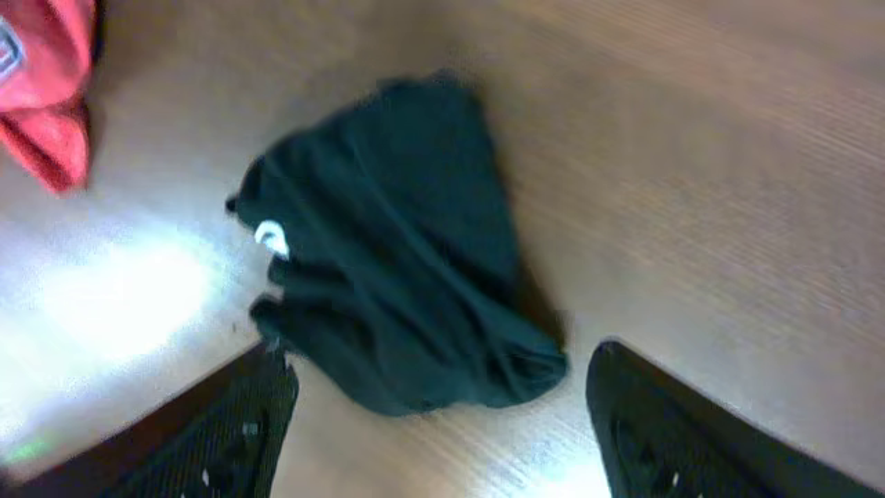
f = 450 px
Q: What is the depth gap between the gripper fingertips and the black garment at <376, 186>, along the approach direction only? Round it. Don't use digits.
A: sixteen centimetres
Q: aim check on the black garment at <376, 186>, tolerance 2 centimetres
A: no
